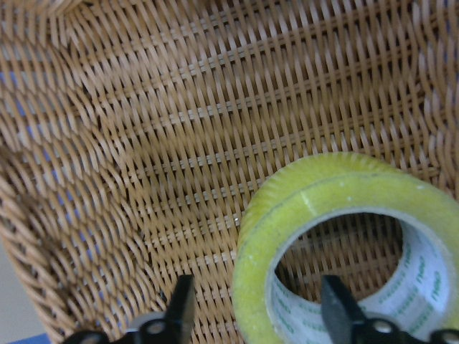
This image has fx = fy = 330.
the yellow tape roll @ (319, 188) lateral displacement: Right 2.6 cm.
